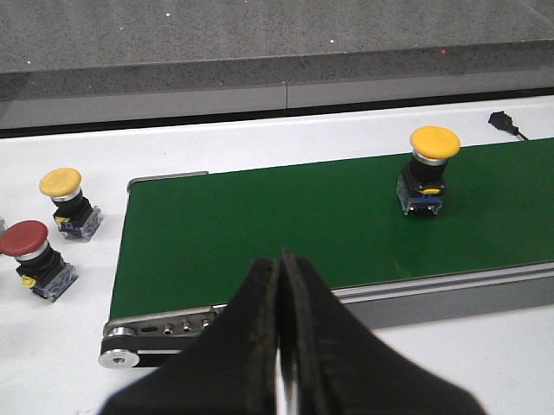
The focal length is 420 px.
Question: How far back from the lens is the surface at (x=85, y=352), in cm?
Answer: 36.7 centimetres or so.

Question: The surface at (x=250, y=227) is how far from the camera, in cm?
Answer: Approximately 37.6 centimetres.

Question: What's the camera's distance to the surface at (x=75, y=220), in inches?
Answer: The camera is 17.1 inches from the surface at (x=75, y=220).

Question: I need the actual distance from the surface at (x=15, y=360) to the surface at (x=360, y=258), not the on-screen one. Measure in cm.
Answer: That's roughly 30.3 centimetres.

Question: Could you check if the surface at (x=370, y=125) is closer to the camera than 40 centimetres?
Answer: No

